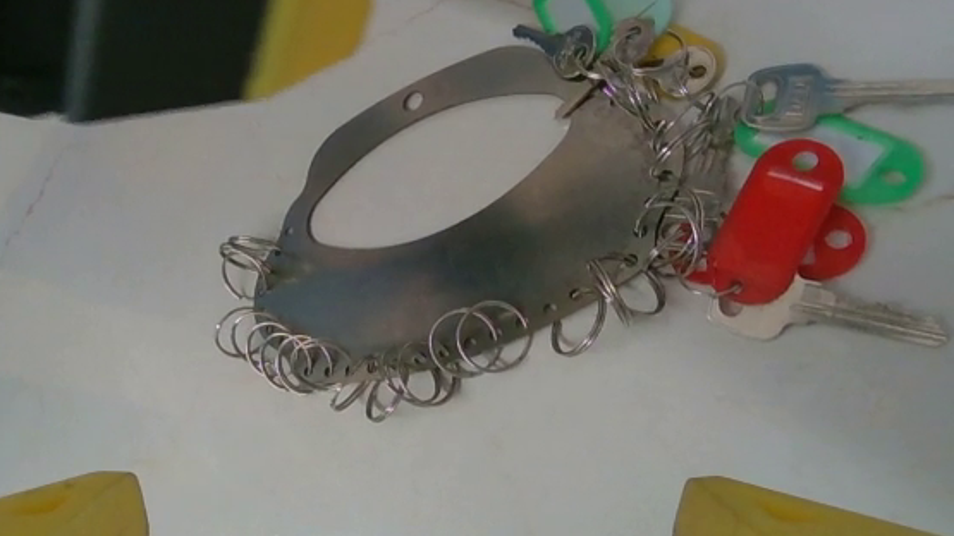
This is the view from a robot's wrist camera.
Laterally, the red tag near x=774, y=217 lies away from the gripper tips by ten centimetres right.
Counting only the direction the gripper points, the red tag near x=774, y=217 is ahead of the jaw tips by ten centimetres.
